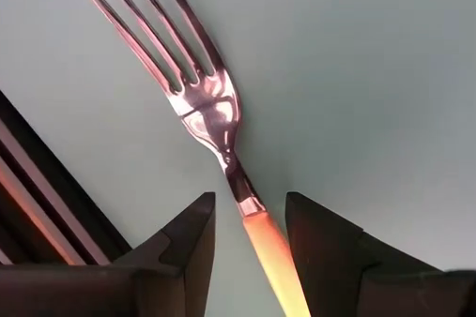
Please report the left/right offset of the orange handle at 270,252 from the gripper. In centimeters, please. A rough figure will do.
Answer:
right by 1 cm
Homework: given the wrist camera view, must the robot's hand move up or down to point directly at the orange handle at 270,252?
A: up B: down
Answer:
B
